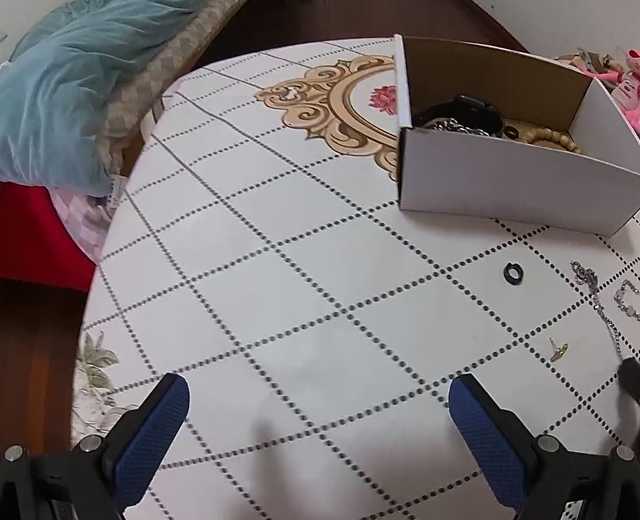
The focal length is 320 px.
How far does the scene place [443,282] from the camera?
0.586 feet

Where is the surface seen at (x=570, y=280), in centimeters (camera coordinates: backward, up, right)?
(-16.4, -1.0, 16.7)

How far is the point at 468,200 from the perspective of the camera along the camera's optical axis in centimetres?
18.1

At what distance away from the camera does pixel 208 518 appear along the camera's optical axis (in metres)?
0.132

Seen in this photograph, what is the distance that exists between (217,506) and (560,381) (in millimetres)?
215

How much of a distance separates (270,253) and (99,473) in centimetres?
16.6

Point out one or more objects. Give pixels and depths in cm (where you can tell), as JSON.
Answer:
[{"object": "blue duvet", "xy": [71, 72]}, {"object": "silver pendant chain", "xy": [597, 294]}, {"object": "table", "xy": [263, 294], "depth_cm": 19.2}, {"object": "gold medallion", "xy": [341, 98], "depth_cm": 27.1}, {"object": "black ring", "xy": [513, 274]}, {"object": "small gold earring", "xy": [558, 349], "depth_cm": 14.7}]

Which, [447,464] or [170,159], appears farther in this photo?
[170,159]

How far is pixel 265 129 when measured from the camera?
264 millimetres

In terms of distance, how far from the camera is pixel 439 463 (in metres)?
0.133

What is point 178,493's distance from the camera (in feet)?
0.462

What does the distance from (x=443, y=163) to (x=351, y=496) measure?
0.184 meters

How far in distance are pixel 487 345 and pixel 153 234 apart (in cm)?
24.9

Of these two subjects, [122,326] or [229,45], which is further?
[229,45]

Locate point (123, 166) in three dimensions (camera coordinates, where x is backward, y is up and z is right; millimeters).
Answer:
(-407, 149, -299)

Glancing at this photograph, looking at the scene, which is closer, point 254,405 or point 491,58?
point 254,405

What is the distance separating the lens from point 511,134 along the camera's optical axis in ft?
0.724

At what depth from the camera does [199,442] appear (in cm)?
15.5
